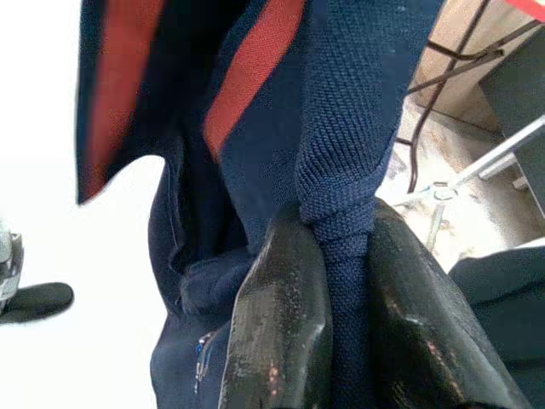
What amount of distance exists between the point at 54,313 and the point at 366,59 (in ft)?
2.586

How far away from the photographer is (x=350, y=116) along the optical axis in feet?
0.218

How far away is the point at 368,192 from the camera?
0.070m

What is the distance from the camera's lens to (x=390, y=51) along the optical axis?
0.064m

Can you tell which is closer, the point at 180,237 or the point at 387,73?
the point at 387,73

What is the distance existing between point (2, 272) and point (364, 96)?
52.6cm

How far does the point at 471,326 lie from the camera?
2.18 inches

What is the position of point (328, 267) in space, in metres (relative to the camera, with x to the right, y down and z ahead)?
(0.011, 0.013, 0.068)

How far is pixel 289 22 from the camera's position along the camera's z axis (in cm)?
9.9

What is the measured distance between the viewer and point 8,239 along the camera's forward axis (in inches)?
16.72

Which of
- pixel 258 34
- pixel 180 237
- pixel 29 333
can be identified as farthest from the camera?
pixel 29 333

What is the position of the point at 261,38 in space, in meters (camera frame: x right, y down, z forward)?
(-0.004, -0.050, 0.105)

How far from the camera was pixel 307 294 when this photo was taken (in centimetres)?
5.9

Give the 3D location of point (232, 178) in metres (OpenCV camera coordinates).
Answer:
(-0.016, -0.009, 0.135)

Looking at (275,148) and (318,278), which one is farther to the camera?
(275,148)

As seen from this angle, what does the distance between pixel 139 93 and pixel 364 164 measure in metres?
0.097

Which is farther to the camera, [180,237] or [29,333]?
[29,333]

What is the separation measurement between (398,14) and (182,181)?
0.463 ft

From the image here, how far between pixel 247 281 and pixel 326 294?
0.015m

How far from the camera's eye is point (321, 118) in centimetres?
6.8

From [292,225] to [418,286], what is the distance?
0.085ft

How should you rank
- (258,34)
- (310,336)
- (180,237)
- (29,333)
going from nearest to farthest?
1. (310,336)
2. (258,34)
3. (180,237)
4. (29,333)

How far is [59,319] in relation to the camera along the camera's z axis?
2.191ft
